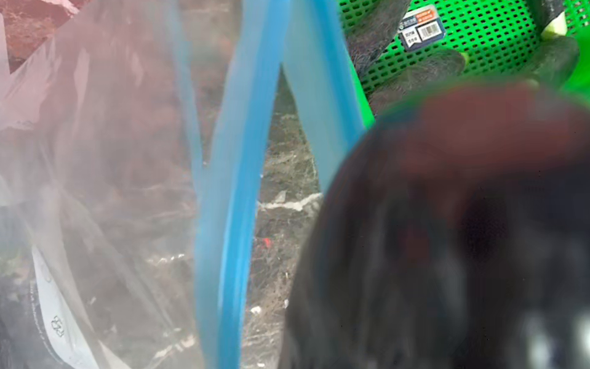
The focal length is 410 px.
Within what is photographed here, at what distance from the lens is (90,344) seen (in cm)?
27.6

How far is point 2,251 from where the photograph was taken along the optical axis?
0.868 feet

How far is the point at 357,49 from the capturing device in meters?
0.364

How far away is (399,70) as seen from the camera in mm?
410

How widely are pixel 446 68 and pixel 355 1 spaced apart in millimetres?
103

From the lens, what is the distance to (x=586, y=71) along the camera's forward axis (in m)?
0.476

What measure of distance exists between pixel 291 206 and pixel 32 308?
0.211 m

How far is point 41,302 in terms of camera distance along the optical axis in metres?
0.268

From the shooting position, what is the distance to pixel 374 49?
374 mm

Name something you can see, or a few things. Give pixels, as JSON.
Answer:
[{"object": "zip-top bag", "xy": [106, 178]}]

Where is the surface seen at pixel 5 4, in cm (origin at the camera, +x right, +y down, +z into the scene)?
(-22.2, -12.9, 29.4)

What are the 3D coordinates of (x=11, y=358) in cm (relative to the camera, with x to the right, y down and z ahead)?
(-19.4, 11.2, 25.5)

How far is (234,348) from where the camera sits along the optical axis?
9.0cm
